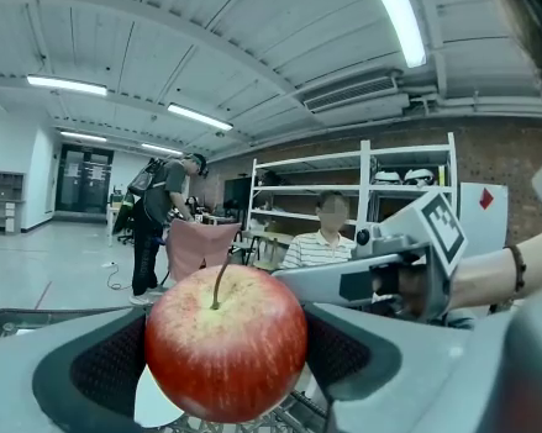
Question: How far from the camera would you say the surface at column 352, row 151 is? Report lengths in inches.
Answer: 119.1 inches

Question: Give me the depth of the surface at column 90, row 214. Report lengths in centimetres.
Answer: 395.0 centimetres

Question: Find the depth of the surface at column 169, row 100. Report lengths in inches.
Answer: 109.9 inches

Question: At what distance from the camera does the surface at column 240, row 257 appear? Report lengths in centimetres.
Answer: 346.2 centimetres

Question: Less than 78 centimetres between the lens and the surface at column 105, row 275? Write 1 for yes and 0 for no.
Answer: 0

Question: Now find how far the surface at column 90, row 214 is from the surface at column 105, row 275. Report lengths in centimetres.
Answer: 419.2 centimetres

